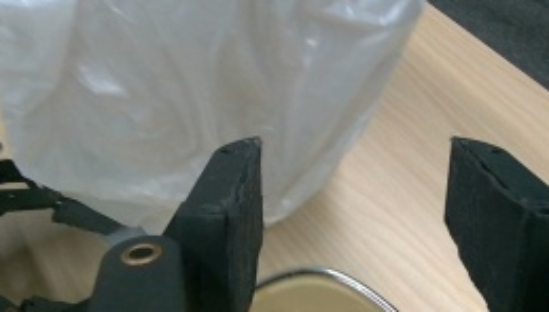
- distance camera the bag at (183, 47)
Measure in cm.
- The range from the camera to the bag at (183, 47) is 16.8 centimeters.
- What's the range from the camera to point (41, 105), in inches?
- The depth of point (41, 105) is 7.4 inches.
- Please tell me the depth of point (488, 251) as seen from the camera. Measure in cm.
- Measured from the camera, point (488, 251) is 7.9 centimeters away.
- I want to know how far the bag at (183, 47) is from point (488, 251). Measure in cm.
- Straight-line distance, the bag at (183, 47) to point (488, 251): 12.6 centimeters.
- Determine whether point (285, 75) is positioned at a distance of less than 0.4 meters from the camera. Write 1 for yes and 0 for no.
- 1
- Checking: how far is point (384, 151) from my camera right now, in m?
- Point (384, 151) sits 0.399 meters from the camera.
